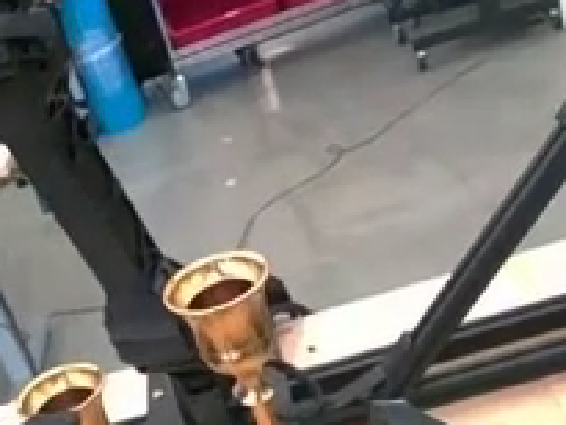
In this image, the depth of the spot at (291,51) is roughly 5.04 metres.
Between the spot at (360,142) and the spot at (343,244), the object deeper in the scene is the spot at (360,142).
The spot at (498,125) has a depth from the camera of 3.46 metres.
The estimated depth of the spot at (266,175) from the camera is 3.62 metres.
